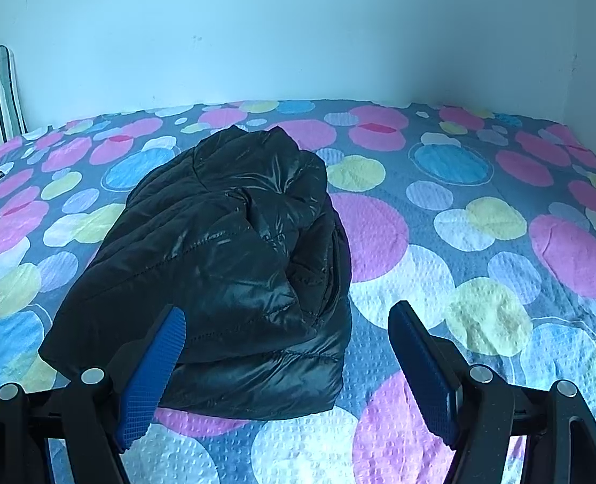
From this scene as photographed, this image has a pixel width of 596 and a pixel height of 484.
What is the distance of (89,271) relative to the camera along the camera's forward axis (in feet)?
0.653

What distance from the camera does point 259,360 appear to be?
21.5 cm

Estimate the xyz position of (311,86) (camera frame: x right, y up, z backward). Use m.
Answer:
(0.036, 0.399, -0.775)

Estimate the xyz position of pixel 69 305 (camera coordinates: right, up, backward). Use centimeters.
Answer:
(-15.4, -4.5, -18.0)

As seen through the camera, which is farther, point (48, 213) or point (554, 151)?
point (554, 151)

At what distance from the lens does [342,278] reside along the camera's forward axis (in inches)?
10.85

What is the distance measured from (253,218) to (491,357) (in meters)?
0.243

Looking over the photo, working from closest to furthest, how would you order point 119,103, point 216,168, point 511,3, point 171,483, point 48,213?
point 171,483, point 216,168, point 48,213, point 511,3, point 119,103

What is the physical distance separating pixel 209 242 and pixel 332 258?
130 millimetres

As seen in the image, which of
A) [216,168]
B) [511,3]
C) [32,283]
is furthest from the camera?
[511,3]

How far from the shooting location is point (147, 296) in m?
0.167

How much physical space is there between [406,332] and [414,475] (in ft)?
0.560

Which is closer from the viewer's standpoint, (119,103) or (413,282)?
(413,282)

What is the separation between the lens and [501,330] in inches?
10.77

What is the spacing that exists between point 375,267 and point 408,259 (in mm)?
43

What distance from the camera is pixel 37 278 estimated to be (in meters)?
0.341

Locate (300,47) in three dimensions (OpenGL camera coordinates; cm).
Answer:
(0.9, 48.1, -71.1)

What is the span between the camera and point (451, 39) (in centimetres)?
64.9

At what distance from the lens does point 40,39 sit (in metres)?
0.664

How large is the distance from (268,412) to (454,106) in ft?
2.739

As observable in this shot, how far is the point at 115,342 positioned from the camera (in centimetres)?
16.1

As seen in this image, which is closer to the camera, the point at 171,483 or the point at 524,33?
the point at 171,483

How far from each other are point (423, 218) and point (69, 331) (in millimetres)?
414
